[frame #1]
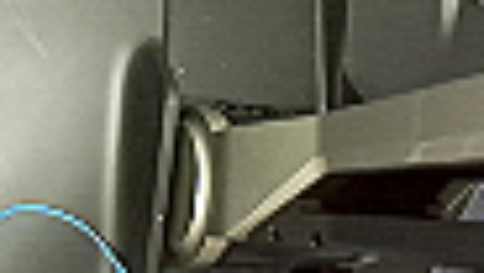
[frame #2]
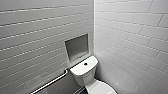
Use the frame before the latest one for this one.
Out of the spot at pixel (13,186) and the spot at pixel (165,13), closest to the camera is the spot at pixel (13,186).
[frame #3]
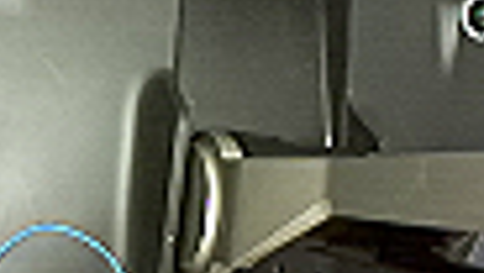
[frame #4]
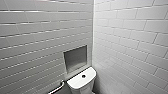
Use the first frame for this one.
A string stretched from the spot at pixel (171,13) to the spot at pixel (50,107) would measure 6 in.
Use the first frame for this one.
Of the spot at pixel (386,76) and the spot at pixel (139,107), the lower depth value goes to the spot at pixel (139,107).
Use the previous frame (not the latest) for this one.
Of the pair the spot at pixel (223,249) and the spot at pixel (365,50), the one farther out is the spot at pixel (365,50).
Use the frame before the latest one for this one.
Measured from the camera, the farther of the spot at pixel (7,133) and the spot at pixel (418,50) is the spot at pixel (418,50).
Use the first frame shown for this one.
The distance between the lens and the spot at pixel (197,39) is 18 in.
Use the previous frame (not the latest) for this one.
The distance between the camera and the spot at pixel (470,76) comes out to 23 in.
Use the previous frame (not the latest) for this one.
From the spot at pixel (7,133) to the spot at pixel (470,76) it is 20 in.
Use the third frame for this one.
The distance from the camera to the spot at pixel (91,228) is 14 in.
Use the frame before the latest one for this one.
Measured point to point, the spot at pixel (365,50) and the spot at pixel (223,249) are 12 in apart.
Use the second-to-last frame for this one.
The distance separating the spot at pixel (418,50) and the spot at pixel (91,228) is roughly 16 in.
